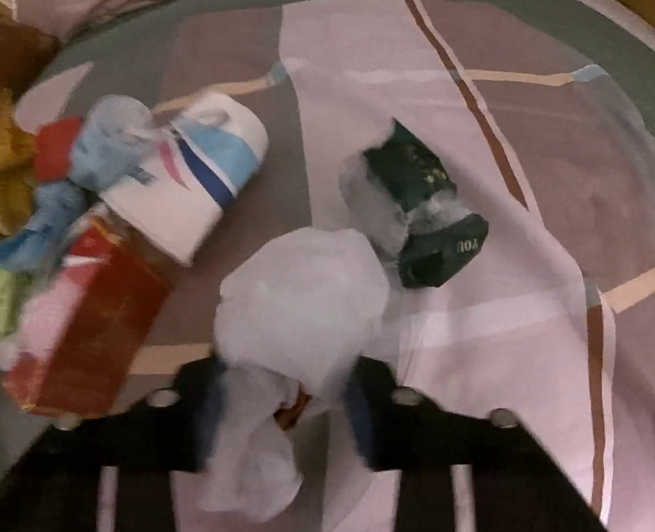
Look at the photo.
The camera depth at the bedsheet at 508,332 is 0.143m.
Between the dark green wrapper at 422,207 and the spot at pixel 446,320, the nearer to the camera turns out to be the dark green wrapper at 422,207.
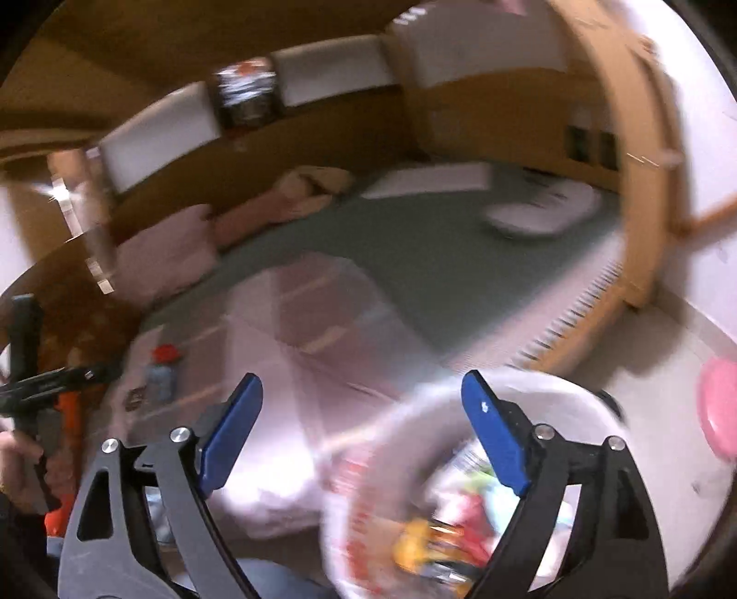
The camera depth at the pink blanket at 294,350 is 0.484m.
Between the red cap at 166,353 and the spot at pixel 295,249, the nearer to the camera turns out to be the red cap at 166,353.
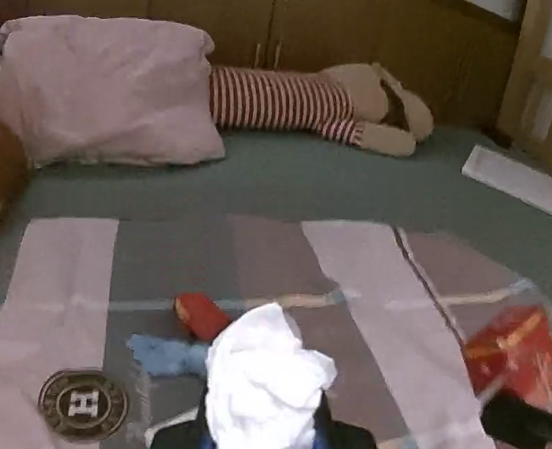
The camera depth at the round dark badge at 83,405 is 0.323m.
Between the spot at pixel 271,95 and the striped bedsheet at 67,282, the nearer to the camera turns out to be the striped bedsheet at 67,282.
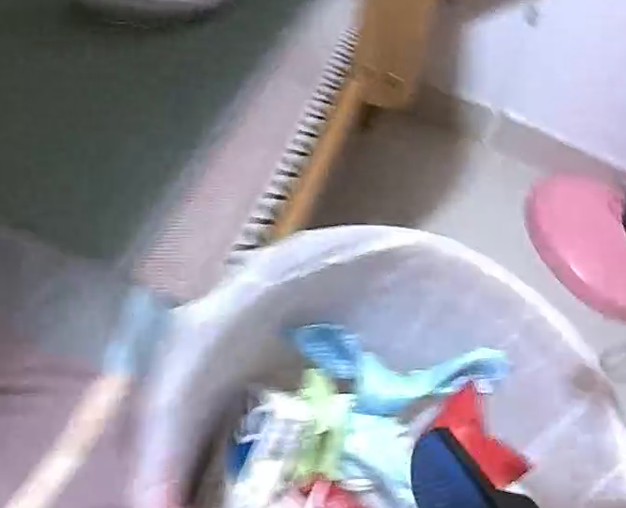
The camera depth at the blue cloth at 393,391 is 0.376m.
Between the spot at pixel 474,202 and the plastic liner at 553,316, the nearer to the camera turns out to be the plastic liner at 553,316.
